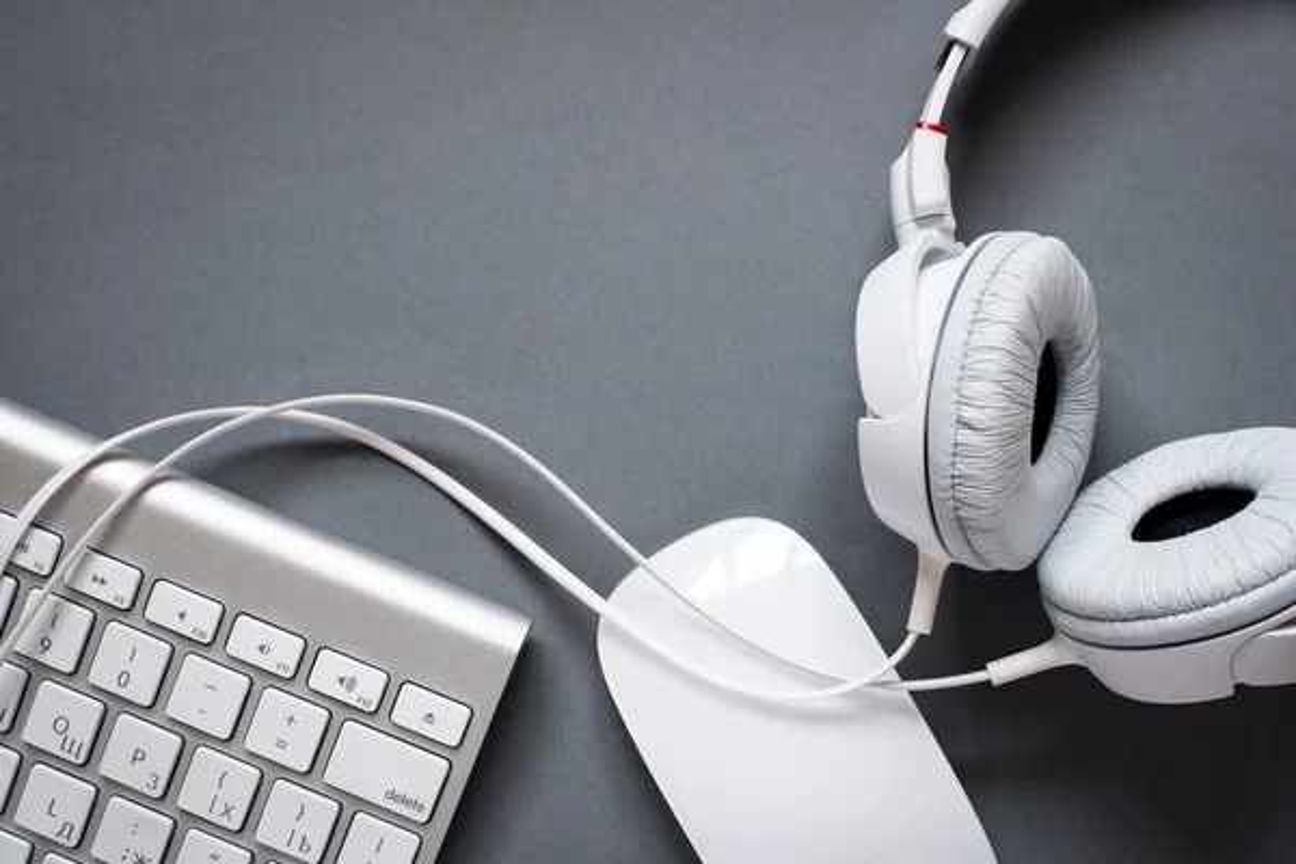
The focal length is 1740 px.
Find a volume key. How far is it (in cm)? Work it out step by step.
Location: (348, 681)
Edge pixels: (314, 666), (381, 696)
Size in the image = √((381 - 314)² + (696 - 666)²) = 73 px
Actual size ≈ 1.6 cm
Distance from the camera = focal length × actual size / size in the image = 1740 × 1.6 / 73 = 38.1 cm
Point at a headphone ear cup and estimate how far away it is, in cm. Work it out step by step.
Location: (1014, 402)
Edge pixels: (988, 567), (1031, 234)
Size in the image = √((1031 - 988)² + (567 - 234)²) = 336 px
Actual size ≈ 6.9 cm
Distance from the camera = focal length × actual size / size in the image = 1740 × 6.9 / 336 = 35.7 cm
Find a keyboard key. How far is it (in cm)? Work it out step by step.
Location: (385, 772)
Edge pixels: (333, 748), (439, 795)
Size in the image = √((439 - 333)² + (795 - 748)²) = 116 px
Actual size ≈ 2.5 cm
Distance from the camera = focal length × actual size / size in the image = 1740 × 2.5 / 116 = 37.5 cm
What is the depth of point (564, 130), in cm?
41.5
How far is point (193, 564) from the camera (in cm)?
38.0
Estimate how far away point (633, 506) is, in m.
0.415
